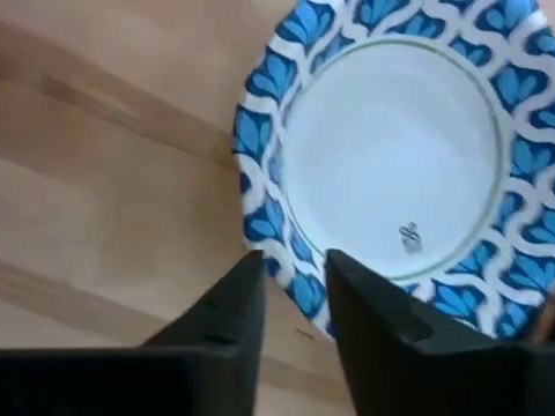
What distance separates the blue-rimmed white bowl @ <420, 163> from the camera? Spell it out. Two hundred one millimetres.
How far away from the viewer does point <460, 88> sit? Spell it out. One hundred ninety-three millimetres.
What's farther from the viewpoint: point <141, 322> or point <252, 268>? Point <141, 322>.
Let me check the distance from the blue-rimmed white bowl @ <420, 163> to point <252, 268>. Spell it out. One hundred forty-one millimetres.
Is point <168, 243> nearer than 380 millimetres to the camera or not? Write 1 for yes and 0 for no. 1
What depth would a depth sensor at the camera report for point <43, 31>? Spell it out. One hundred seventy-one millimetres.
What's the distance to point <535, 257> from the camera position? Spell it out. One hundred ninety millimetres.
